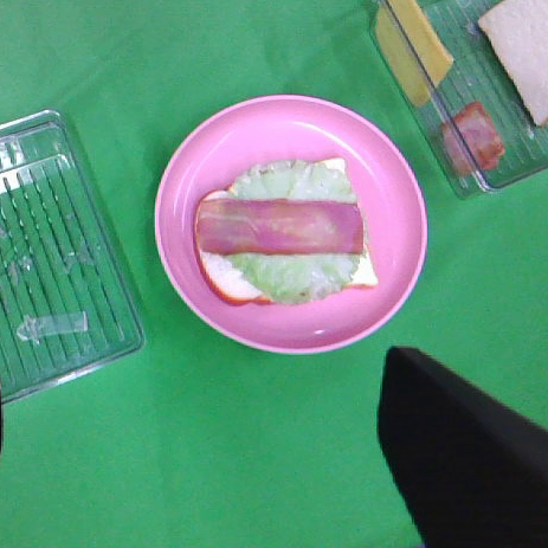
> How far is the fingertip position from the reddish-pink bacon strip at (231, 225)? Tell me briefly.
The separation between the fingertips and the reddish-pink bacon strip at (231, 225) measures 33.5 centimeters.
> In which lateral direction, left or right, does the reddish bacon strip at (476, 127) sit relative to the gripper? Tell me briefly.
With the gripper as reference, the reddish bacon strip at (476, 127) sits to the right.
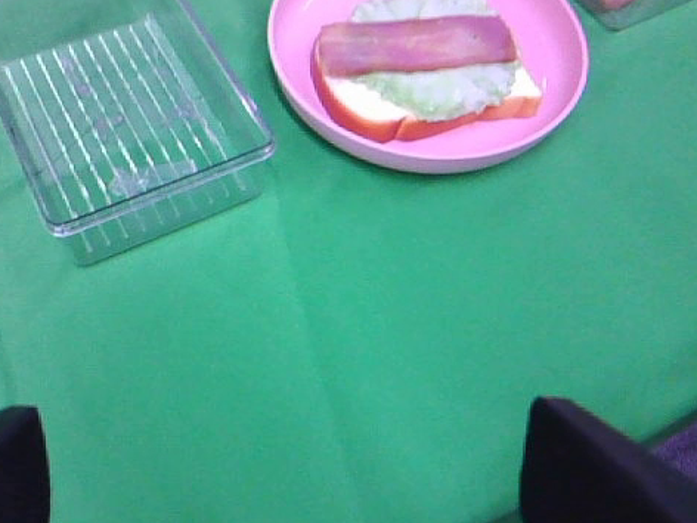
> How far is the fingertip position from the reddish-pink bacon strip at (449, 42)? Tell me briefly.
The separation between the fingertips and the reddish-pink bacon strip at (449, 42) measures 41.3 centimeters.
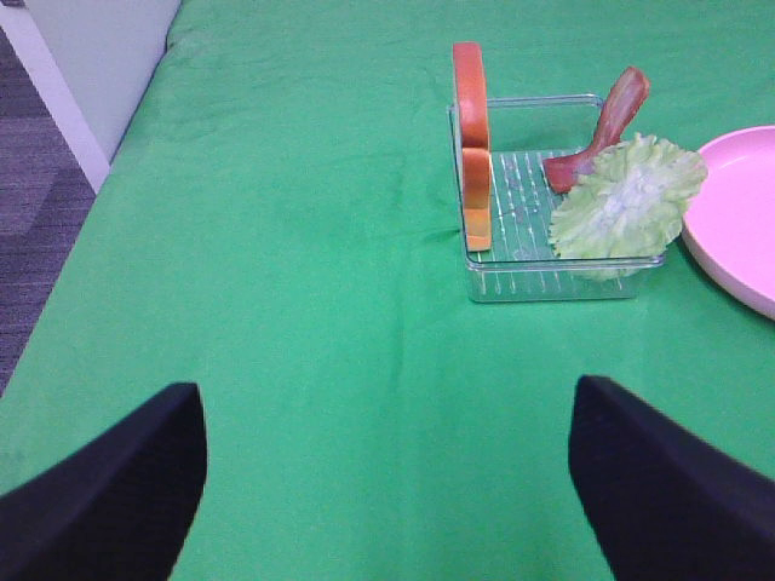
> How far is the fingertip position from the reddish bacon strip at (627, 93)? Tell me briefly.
The separation between the fingertips and the reddish bacon strip at (627, 93) measures 42.6 centimeters.
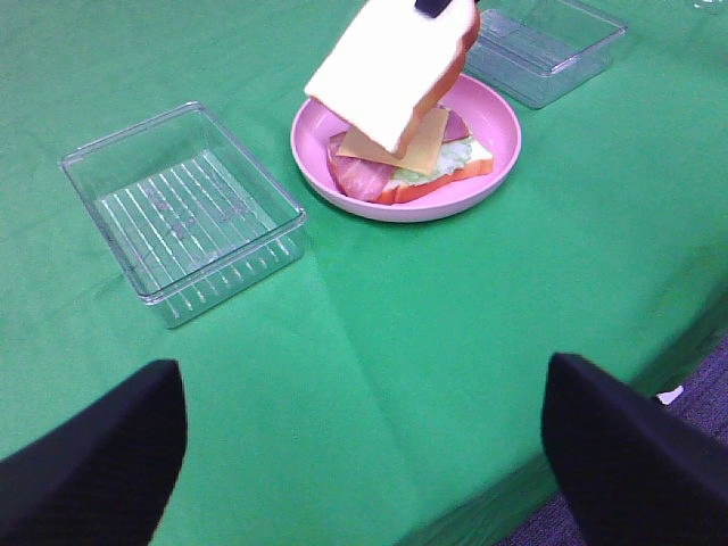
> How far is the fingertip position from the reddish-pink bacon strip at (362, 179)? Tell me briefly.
The separation between the fingertips and the reddish-pink bacon strip at (362, 179) measures 37.8 centimeters.
